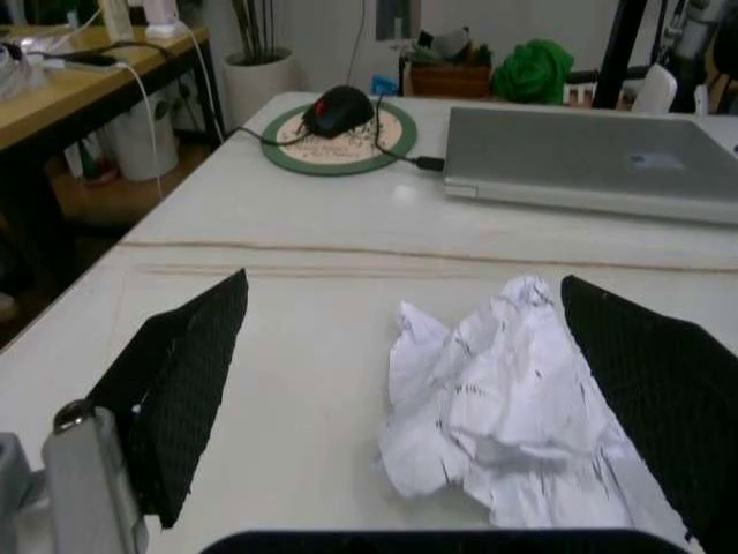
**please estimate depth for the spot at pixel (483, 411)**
I'd say 7.4 in.

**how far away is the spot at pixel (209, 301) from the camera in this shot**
Close to 3.8 in.

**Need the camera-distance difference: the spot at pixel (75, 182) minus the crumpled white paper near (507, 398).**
By about 80.9 in.

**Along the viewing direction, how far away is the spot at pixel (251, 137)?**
About 20.8 in.

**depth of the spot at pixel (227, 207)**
Roughly 15.9 in.

